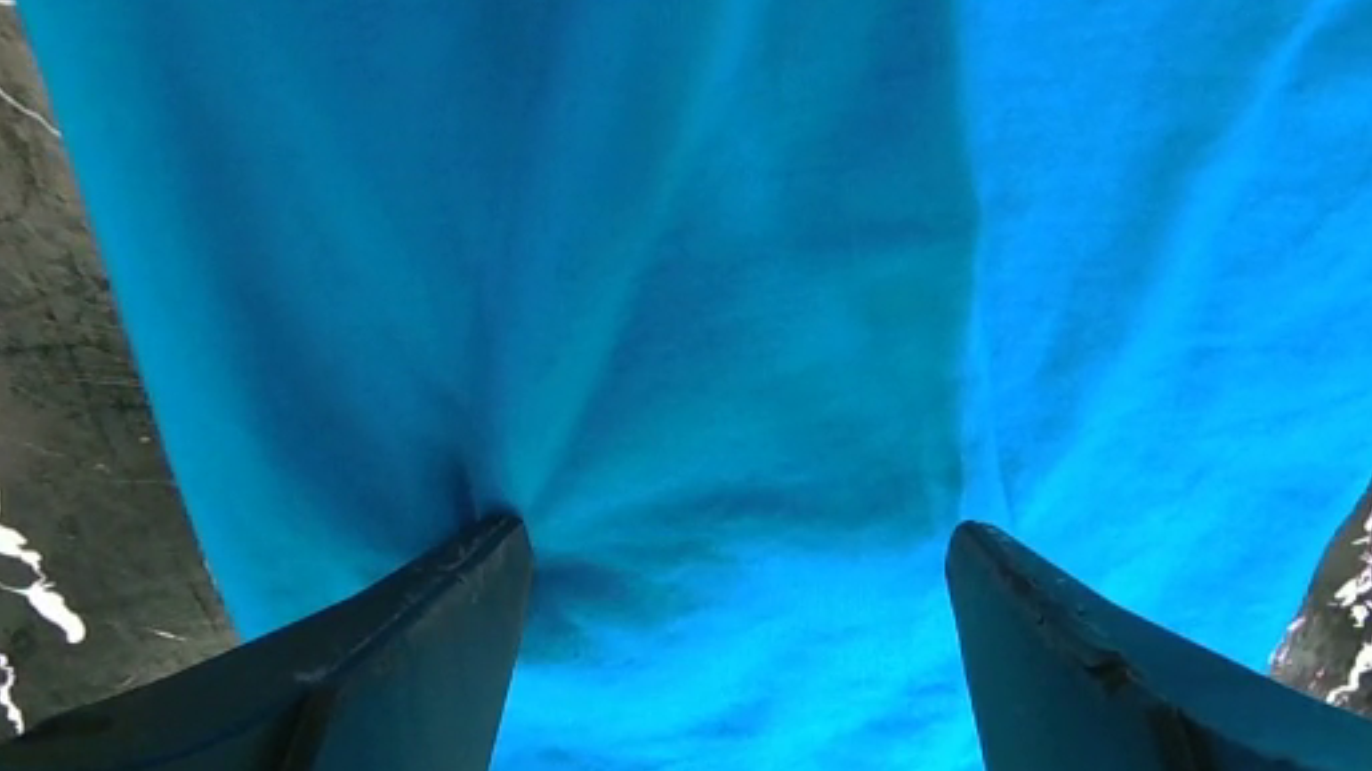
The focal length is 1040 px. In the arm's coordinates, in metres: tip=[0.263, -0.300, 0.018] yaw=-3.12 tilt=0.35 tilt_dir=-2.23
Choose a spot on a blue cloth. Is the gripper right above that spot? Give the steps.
Blue cloth: pixel (746, 174)
Spot straight below the gripper: (722, 536)
Error right in the picture ≈ 0.004 m
Error up in the picture ≈ 0.054 m
Picture right, in the arm's axes = (cos(yaw), sin(yaw)) = (cos(-3.12), sin(-3.12)) = (-1.000, -0.022)
Picture up, in the arm's axes = (-sin(yaw), cos(yaw)) = (0.022, -1.000)
Move = error right × picture right + error up × picture up = 0.004 × (-1.000, -0.022) + 0.054 × (0.022, -1.000) = (-0.003, -0.054) m
New position = tip + move = (0.263, -0.300) + (-0.003, -0.054) = (0.260, -0.354) m
Length of the move = √((-0.003)² + (-0.054)²) = 0.054 m
Lined up (within 0.02 m)? 0.054 ≥ 0.02, so no
